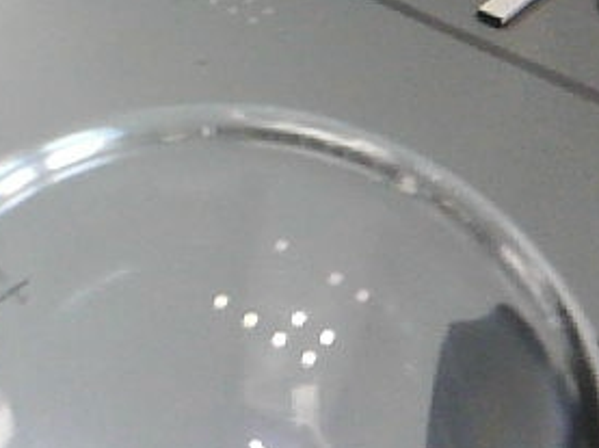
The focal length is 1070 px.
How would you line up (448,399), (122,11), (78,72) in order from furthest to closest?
1. (122,11)
2. (78,72)
3. (448,399)

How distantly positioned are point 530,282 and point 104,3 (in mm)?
2177

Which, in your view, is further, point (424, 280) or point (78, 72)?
point (78, 72)

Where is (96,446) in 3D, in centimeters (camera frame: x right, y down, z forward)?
(-2.2, 2.4, 11.9)

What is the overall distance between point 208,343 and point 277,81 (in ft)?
6.434

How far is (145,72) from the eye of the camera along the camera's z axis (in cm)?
202.4

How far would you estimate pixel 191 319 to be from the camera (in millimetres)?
120

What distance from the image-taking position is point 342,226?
0.118m

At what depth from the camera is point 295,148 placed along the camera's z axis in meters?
0.116

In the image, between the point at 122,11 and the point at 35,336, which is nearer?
the point at 35,336

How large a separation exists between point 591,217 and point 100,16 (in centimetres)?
102.7

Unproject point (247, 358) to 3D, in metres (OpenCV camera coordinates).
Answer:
(-0.006, 0.015, 0.121)

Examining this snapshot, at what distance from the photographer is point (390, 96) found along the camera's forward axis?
6.772ft

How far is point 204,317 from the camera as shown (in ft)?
0.394

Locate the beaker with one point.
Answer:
[232,282]

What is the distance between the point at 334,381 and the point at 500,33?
7.385ft

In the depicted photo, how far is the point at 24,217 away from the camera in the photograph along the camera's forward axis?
11.2cm

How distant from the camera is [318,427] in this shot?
120 mm
